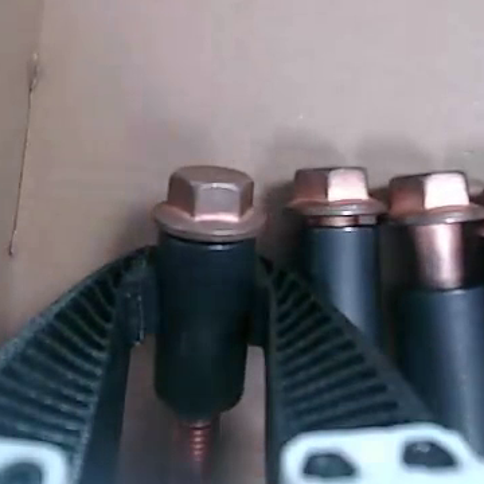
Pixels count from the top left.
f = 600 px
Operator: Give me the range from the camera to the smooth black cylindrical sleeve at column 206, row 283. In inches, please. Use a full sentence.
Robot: The z-distance from the camera to the smooth black cylindrical sleeve at column 206, row 283 is 4.8 inches.
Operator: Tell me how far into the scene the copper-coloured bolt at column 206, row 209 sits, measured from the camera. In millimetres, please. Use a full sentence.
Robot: Relative to the camera, the copper-coloured bolt at column 206, row 209 sits at a depth of 119 millimetres.
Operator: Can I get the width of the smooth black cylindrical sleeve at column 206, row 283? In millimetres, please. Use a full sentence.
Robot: The smooth black cylindrical sleeve at column 206, row 283 is approximately 19 millimetres in width.
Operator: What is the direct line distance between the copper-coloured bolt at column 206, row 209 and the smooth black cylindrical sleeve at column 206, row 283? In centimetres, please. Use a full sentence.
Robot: The copper-coloured bolt at column 206, row 209 and the smooth black cylindrical sleeve at column 206, row 283 sit about 1.5 centimetres from each other.
